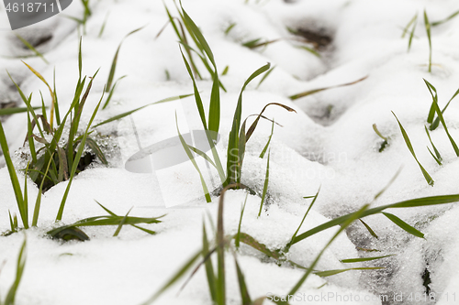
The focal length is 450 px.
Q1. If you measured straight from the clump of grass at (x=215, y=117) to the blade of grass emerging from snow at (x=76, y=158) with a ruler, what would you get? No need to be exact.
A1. About 97 mm.

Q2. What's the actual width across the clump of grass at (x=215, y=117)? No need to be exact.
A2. About 75 mm.

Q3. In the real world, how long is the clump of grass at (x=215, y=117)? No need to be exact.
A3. About 121 mm.

